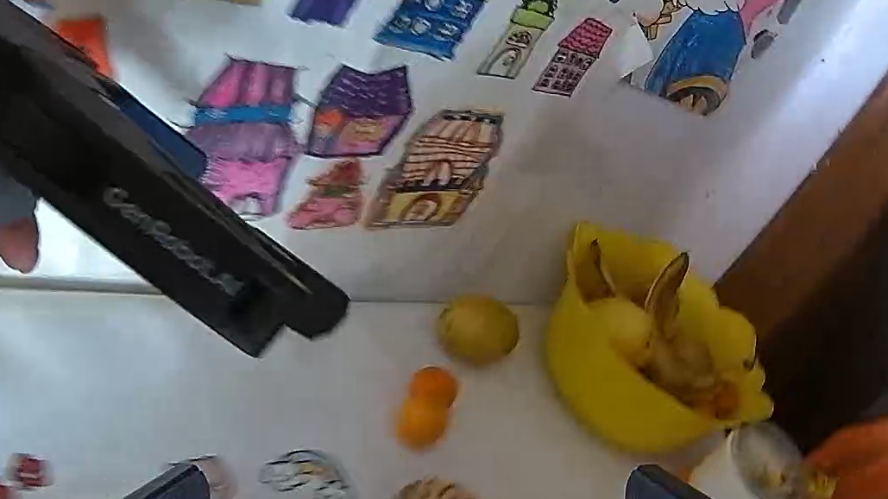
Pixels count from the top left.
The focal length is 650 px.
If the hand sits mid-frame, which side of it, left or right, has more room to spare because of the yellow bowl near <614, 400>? left
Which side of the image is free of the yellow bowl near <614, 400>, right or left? left
